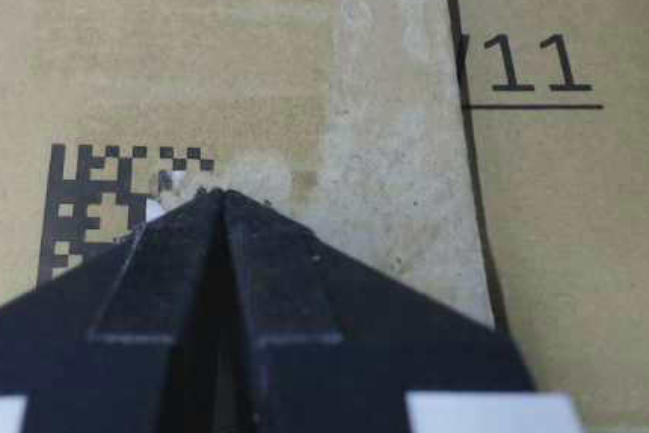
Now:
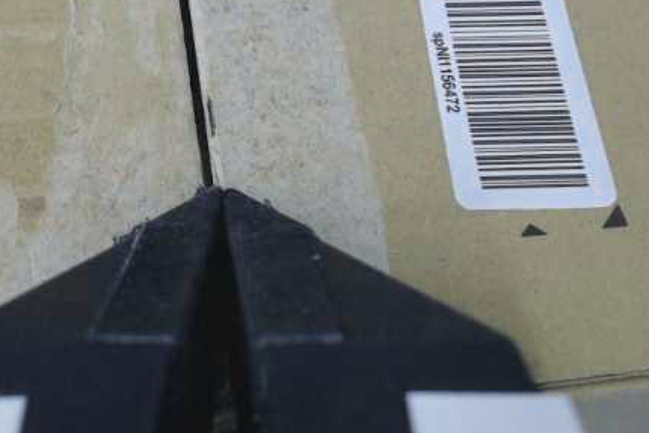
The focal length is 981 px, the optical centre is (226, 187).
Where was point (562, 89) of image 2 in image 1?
out of view
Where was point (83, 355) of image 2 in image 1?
on the gripper
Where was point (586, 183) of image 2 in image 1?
out of view
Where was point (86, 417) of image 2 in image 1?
on the gripper
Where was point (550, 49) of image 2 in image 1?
out of view
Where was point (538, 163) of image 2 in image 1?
out of view
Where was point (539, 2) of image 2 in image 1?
out of view
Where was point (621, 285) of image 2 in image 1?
out of view
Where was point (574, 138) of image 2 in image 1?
out of view
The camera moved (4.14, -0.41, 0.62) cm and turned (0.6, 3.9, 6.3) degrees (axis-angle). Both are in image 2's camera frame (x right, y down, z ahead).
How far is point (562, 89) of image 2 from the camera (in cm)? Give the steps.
Same point in image 1: out of view, so can't triangulate
Depth ≈ 19.5 cm
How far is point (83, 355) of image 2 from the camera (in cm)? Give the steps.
Same point in image 1: it moves with the camera, so can't triangulate
Depth ≈ 9.4 cm
